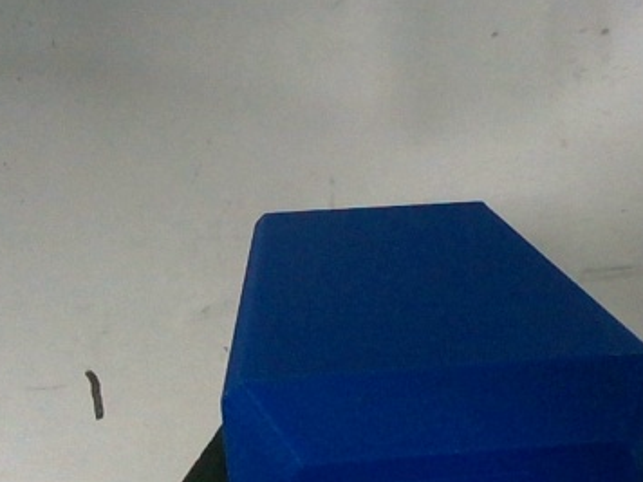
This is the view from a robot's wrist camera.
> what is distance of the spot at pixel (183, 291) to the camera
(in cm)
20.8 cm
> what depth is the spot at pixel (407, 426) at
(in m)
0.069 m
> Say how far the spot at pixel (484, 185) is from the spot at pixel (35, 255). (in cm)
12.9 cm
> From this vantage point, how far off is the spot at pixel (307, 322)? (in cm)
8.5 cm
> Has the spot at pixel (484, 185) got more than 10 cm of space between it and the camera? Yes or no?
Yes
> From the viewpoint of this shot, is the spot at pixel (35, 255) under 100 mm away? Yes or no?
No
